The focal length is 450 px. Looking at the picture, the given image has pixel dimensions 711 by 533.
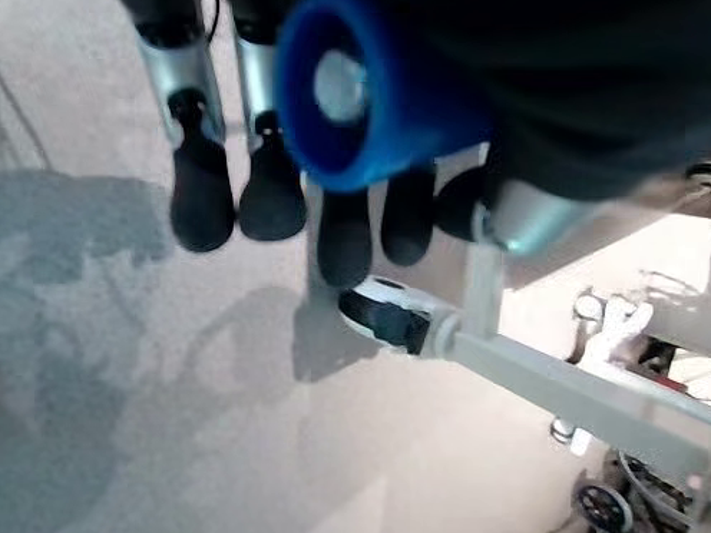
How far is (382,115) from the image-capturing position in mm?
75

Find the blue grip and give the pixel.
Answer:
[356,95]

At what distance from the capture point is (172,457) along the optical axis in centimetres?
50.7

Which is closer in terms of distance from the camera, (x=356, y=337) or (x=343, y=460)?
(x=356, y=337)

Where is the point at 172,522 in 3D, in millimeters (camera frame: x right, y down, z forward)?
(-228, 319, 533)

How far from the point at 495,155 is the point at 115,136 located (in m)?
0.391

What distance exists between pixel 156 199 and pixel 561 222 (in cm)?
40.7

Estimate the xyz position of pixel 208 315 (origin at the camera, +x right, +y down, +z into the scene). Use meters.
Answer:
(-0.164, 0.055, 0.488)

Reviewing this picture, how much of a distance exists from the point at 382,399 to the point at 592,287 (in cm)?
80.8

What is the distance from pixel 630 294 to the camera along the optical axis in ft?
4.987

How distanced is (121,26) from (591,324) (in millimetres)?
1220

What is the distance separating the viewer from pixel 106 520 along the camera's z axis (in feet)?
1.569

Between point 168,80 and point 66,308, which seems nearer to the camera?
point 168,80

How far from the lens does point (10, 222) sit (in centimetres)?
35.1

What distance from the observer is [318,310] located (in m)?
0.590

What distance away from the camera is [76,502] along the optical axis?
0.449 m

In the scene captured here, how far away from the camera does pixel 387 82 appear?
72mm

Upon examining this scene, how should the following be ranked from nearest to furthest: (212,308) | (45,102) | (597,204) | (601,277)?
(597,204) → (45,102) → (212,308) → (601,277)
